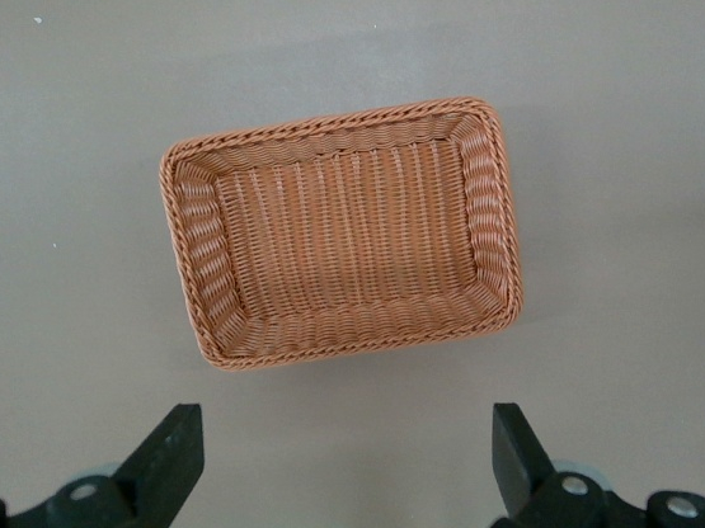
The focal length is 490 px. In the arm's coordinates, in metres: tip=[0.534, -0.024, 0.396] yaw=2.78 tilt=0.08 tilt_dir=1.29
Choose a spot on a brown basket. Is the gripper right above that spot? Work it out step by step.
Brown basket: pixel (352, 232)
Spot straight below the gripper: (368, 226)
Offset right in the image ≈ -0.018 m
Offset up in the image ≈ -0.008 m
Image right, in the arm's axes = (cos(yaw), sin(yaw)) = (cos(2.78), sin(2.78)) = (-0.935, 0.354)
Image up, in the arm's axes = (-sin(yaw), cos(yaw)) = (-0.354, -0.935)
Move = offset right * image right + offset up * image up = -0.018 * (-0.935, 0.354) + (-0.008) * (-0.354, -0.935) = (0.020, 0.001) m
New position = tip + move = (0.534, -0.024) + (0.020, 0.001) = (0.554, -0.023) m
Length of the move = sqrt(0.020^2 + 0.001^2) = 0.02002 m
Lined up (within 0.02 m)? 0.02002 >= 0.02, so no
